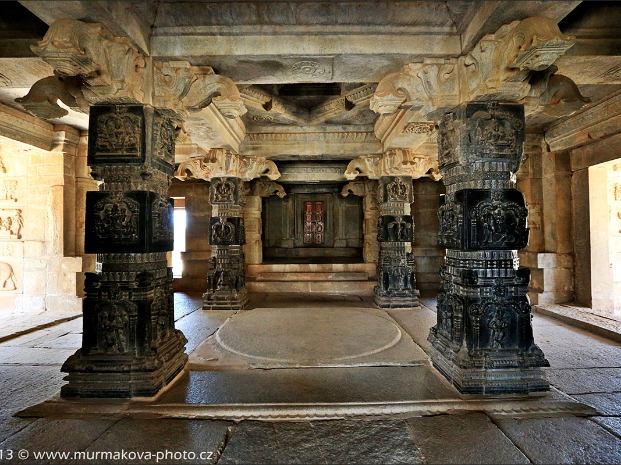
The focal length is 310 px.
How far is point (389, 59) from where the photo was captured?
104 inches

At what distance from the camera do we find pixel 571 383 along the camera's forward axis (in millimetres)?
2536

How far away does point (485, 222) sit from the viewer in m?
2.49

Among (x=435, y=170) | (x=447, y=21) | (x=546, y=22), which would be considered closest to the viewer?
(x=546, y=22)

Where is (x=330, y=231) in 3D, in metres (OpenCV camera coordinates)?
(0.61, -0.04, 9.14)

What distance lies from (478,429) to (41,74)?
449 centimetres

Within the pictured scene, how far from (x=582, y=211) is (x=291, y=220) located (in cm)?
670

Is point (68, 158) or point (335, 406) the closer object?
point (335, 406)

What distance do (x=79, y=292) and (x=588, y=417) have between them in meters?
6.95

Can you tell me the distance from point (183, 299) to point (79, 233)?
2316mm

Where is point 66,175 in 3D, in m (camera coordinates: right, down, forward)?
(-4.36, -1.03, 5.63)

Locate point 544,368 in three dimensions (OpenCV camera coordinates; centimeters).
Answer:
(226, 132, 286)

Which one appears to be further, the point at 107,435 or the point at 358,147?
the point at 358,147

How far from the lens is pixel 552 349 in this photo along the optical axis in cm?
338

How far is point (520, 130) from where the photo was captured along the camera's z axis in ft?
8.36

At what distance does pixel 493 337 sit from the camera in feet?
8.09

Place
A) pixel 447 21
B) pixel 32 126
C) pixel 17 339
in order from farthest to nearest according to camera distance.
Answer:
pixel 32 126 > pixel 17 339 > pixel 447 21

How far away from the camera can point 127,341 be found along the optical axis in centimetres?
255

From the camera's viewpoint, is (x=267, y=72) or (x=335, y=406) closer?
(x=335, y=406)

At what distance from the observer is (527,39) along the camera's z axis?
1.99 meters

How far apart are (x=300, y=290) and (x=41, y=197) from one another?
17.4 ft

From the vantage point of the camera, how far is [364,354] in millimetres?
3229

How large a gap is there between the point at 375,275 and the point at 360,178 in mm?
2625
